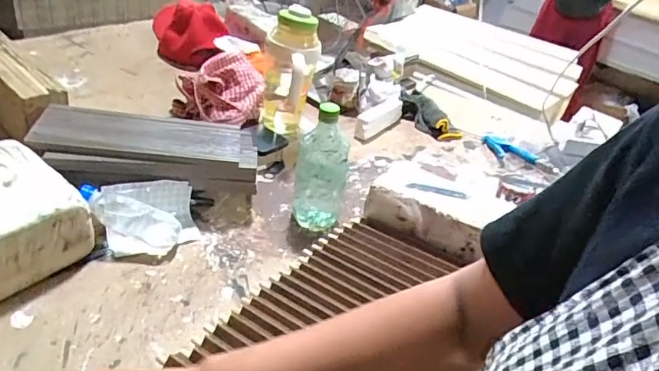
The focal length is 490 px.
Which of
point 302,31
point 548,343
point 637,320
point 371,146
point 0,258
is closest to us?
point 637,320

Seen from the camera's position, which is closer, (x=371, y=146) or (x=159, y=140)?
(x=159, y=140)

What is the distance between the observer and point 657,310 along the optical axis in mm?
195

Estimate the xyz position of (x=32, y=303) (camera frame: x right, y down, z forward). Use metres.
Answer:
(-0.365, 0.146, 0.598)

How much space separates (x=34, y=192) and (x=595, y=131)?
118.7 cm

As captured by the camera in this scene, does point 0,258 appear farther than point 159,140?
No

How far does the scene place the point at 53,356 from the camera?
54.6cm

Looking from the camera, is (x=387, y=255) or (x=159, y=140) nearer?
(x=387, y=255)

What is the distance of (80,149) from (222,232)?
243 mm

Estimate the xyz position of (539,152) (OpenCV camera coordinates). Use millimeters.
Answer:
(508, -81, 1200)

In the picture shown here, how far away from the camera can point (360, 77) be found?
1232 millimetres

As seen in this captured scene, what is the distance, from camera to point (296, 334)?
42.7 cm

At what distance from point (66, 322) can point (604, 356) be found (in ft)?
1.925

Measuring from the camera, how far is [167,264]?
698 millimetres

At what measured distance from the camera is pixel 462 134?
1.227 metres

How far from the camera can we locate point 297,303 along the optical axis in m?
0.607

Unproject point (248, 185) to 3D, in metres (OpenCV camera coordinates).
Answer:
(-0.131, -0.001, 0.799)

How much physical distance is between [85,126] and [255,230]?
308 millimetres

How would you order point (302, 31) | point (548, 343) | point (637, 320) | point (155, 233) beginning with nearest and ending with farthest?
point (637, 320)
point (548, 343)
point (155, 233)
point (302, 31)

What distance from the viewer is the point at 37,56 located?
1.194 meters

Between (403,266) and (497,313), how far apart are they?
28.3 cm

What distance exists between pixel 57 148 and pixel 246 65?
0.466 m

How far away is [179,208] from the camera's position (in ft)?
2.586
